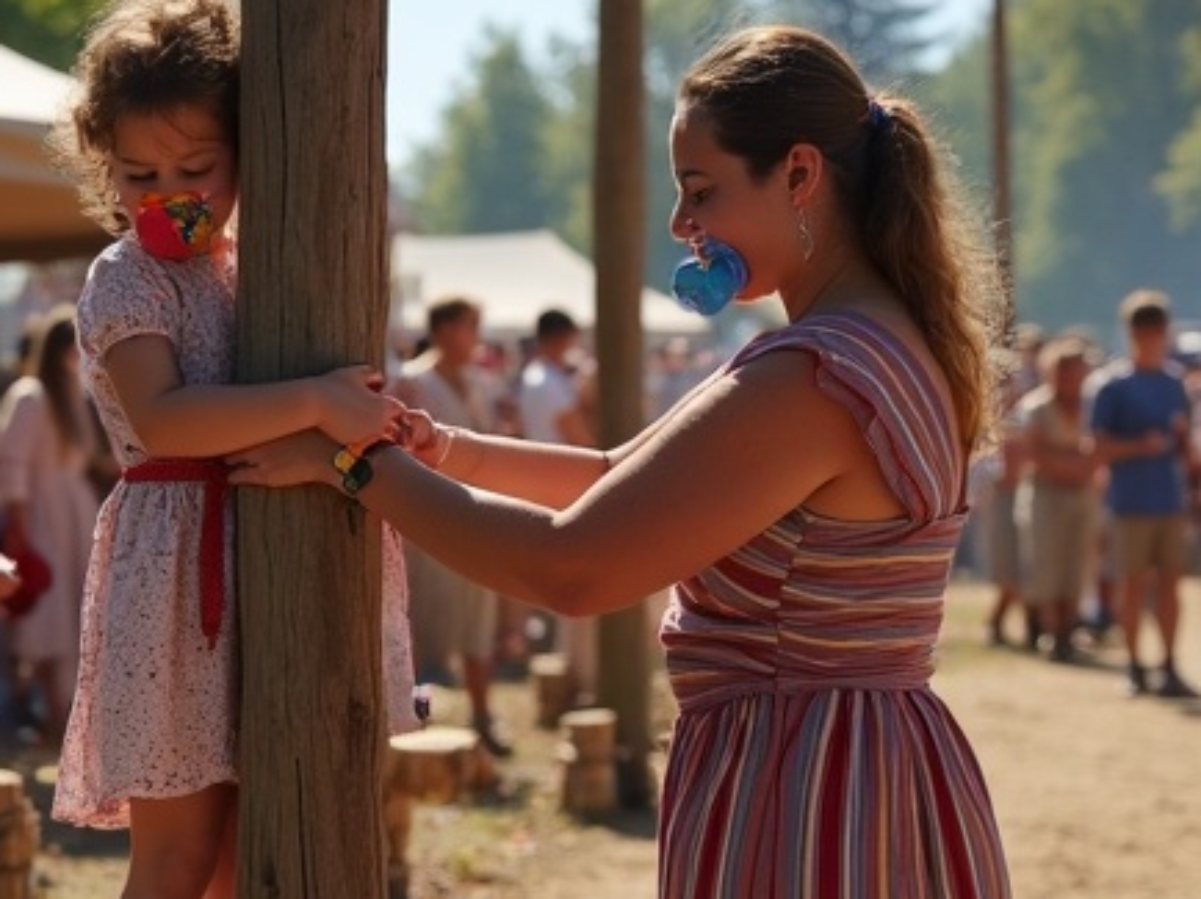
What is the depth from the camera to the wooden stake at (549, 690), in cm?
1337.5
